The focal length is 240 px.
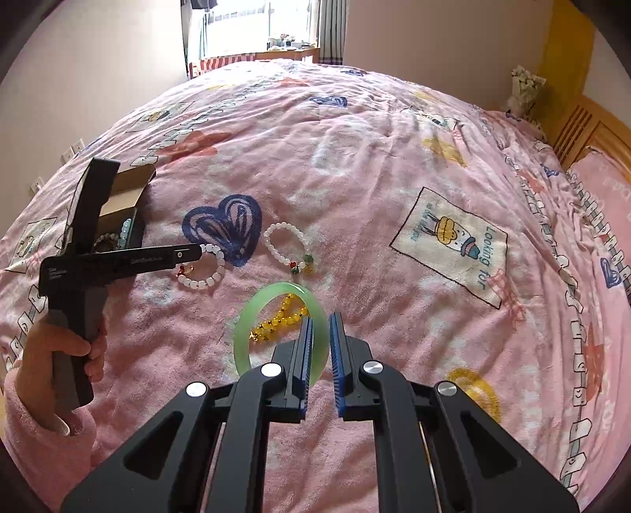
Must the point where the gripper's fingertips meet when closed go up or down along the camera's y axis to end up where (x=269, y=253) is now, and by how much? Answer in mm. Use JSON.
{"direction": "up", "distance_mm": 45}

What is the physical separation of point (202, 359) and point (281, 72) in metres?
1.125

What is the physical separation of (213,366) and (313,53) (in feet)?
8.006

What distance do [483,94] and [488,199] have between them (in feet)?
5.111

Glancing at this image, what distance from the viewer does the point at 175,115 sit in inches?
21.82

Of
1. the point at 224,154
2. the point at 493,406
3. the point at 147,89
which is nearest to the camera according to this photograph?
the point at 493,406

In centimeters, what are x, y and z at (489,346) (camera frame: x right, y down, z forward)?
(21.1, 10.6, 23.0)

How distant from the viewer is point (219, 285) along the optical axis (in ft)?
0.883

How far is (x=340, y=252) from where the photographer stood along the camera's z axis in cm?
29.7

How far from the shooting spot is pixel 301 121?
1.718 feet

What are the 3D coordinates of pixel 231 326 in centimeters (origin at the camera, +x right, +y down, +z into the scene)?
(-9.3, 7.1, 24.2)

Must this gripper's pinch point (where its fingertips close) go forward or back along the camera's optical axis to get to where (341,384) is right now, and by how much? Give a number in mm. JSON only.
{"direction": "back", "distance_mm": 55}

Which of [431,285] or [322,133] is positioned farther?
[322,133]

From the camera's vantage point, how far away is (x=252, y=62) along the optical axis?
3.428ft

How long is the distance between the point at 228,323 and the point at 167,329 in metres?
0.075

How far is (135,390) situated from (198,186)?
12.32 inches

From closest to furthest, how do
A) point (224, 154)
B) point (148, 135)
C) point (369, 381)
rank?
1. point (369, 381)
2. point (224, 154)
3. point (148, 135)

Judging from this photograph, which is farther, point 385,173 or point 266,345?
point 385,173

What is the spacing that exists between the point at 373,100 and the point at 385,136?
11.59 inches

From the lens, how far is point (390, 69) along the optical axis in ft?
4.353

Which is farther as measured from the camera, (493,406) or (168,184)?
(168,184)

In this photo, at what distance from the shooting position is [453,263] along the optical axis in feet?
0.975

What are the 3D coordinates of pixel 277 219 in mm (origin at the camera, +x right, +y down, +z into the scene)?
(-55, -56, 328)

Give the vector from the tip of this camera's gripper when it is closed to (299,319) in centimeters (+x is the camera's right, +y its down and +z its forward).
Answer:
(-2.1, 2.7, 12.7)

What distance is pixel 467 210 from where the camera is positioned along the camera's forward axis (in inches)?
14.51

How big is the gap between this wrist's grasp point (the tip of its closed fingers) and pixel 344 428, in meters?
0.135

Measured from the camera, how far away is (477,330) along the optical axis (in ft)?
0.795
